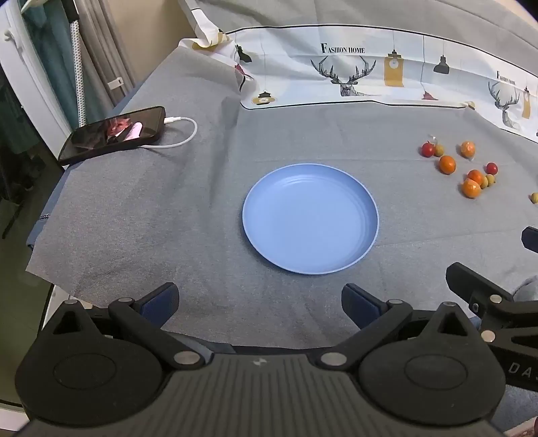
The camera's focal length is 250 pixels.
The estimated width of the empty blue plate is 19.9 cm.
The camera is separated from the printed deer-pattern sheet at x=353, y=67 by 56.9 cm.
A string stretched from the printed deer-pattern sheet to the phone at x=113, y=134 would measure 63.1 cm.
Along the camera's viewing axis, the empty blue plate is 37.3 cm out.
